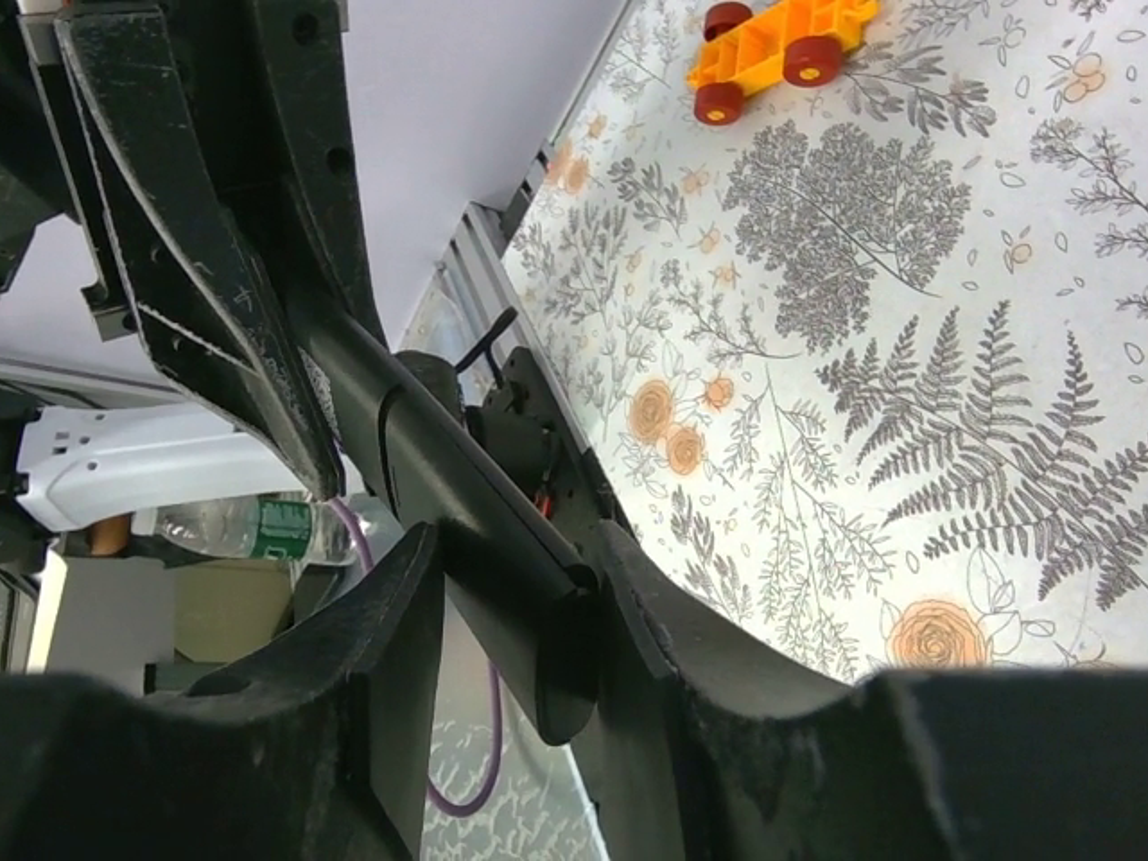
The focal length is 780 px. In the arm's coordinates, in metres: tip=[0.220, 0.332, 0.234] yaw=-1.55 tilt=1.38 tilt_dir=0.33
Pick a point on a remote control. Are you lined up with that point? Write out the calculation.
Remote control: pixel (472, 521)
Spot straight below the gripper: (1084, 605)
Gap right in the picture ≈ 0.007 m, ignoring height (the point only appears left of the landing spot because of the viewpoint)
Gap up in the picture ≈ -0.001 m
Picture right, in the arm's axes = (cos(yaw), sin(yaw)) = (cos(-1.55), sin(-1.55)) = (0.021, -1.000)
Picture up, in the arm's axes = (-sin(yaw), cos(yaw)) = (1.000, 0.021)
Move = gap right * picture right + gap up * picture up = 0.007 * (0.021, -1.000) + (-0.001) * (1.000, 0.021) = (-0.001, -0.007) m
Goal = tip + move = (0.220, 0.332) + (-0.001, -0.007) = (0.219, 0.325) m
Length of the move = sqrt((-0.001)^2 + (-0.007)^2) = 0.007 m
Lined up (within 0.02 m)? 0.007 < 0.02, so yes
